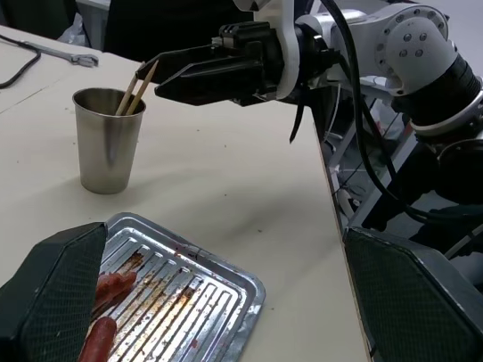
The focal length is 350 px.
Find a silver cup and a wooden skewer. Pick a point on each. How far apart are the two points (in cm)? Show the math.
Silver cup: pixel (108, 135), depth ≈ 29.4 cm
Wooden skewer: pixel (151, 71), depth ≈ 29.1 cm
Difference in the image plane ≈ 6.4 cm
Depth difference = 29.4 − 29.1 = 0.3 cm
Straight-line distance = √(difference in the image plane² + depth difference²) = √(6.4² + 0.3²) = 6.4 cm
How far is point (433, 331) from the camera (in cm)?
6.4
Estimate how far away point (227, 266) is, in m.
0.289
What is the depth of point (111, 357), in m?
0.215
